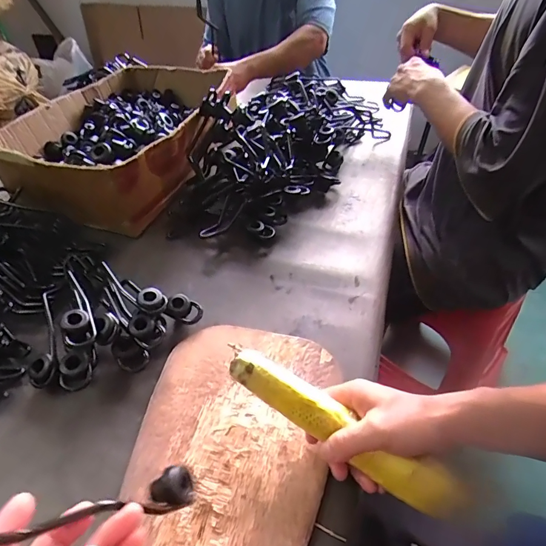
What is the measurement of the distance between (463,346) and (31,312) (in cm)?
97.9

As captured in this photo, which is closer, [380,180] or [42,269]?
[42,269]

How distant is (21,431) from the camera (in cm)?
43.6

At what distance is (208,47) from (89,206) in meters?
0.710

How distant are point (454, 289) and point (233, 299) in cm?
46.5

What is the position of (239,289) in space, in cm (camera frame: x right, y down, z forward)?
(-5.0, 2.4, 58.0)

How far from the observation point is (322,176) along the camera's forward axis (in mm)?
725

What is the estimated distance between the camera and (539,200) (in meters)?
0.626

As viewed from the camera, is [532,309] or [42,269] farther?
[532,309]

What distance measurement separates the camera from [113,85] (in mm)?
888

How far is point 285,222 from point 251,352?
0.319 meters

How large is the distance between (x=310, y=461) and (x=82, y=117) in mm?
815

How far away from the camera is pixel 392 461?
1.139ft

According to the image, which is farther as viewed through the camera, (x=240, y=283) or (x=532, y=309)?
(x=532, y=309)

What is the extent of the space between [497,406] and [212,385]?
28.9 cm

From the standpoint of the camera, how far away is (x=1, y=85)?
1.768m

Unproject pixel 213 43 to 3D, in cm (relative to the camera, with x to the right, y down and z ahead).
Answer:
(-16.5, -63.7, 107.7)

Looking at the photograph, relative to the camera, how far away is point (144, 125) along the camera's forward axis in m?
0.669

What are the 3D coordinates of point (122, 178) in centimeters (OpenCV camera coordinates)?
(-22.5, -14.2, 58.6)

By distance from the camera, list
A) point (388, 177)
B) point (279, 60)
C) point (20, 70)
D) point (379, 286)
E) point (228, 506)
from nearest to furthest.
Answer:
1. point (228, 506)
2. point (379, 286)
3. point (388, 177)
4. point (279, 60)
5. point (20, 70)

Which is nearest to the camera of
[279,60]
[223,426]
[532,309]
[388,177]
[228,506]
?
[228,506]

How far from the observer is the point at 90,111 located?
841 mm

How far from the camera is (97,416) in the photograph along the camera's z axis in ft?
1.457
